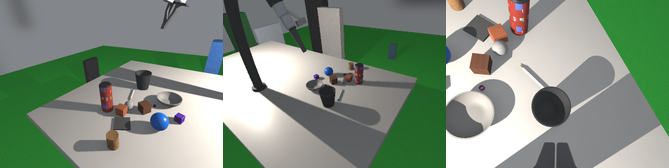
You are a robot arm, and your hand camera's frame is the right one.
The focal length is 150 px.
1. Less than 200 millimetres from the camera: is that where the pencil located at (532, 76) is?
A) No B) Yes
A) No
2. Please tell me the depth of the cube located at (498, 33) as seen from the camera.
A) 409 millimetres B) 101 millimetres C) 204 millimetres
A) 409 millimetres
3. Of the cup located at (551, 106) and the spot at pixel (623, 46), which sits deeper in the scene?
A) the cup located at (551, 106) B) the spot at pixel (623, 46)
B) the spot at pixel (623, 46)
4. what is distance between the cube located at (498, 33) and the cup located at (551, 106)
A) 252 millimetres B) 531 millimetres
A) 252 millimetres
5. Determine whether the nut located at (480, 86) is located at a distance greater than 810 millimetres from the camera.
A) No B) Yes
A) No
